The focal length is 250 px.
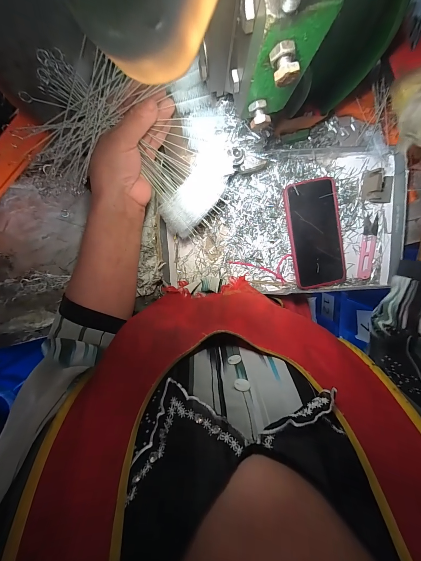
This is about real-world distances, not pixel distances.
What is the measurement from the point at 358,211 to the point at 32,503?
0.484 meters

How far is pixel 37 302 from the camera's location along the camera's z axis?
0.397m

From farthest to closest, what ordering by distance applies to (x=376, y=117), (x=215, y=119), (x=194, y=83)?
(x=376, y=117), (x=215, y=119), (x=194, y=83)

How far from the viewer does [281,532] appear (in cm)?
12.8

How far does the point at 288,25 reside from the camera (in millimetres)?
125

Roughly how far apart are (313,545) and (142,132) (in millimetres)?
331

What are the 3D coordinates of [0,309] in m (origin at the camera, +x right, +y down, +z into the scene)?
(-0.329, 0.046, 0.392)

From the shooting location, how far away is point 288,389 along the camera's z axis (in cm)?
19.0

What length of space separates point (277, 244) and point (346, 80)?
21.0 centimetres

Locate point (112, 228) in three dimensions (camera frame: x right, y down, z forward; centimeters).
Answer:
(-10.3, -5.5, 26.3)

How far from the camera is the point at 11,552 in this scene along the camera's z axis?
131mm

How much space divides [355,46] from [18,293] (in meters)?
0.532

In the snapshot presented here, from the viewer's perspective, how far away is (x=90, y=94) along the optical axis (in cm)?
23.4

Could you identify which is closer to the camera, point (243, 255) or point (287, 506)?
point (287, 506)

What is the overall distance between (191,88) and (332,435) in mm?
337

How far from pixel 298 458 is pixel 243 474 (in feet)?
0.112

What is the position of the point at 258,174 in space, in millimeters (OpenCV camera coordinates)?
(70, -153, 361)

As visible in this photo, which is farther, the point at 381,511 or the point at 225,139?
the point at 225,139

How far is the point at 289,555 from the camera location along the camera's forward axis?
0.122 m

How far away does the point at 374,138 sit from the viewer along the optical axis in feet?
1.153

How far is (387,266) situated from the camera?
0.402 m

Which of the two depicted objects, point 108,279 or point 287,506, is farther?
point 108,279

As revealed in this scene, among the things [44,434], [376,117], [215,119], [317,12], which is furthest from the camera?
[376,117]
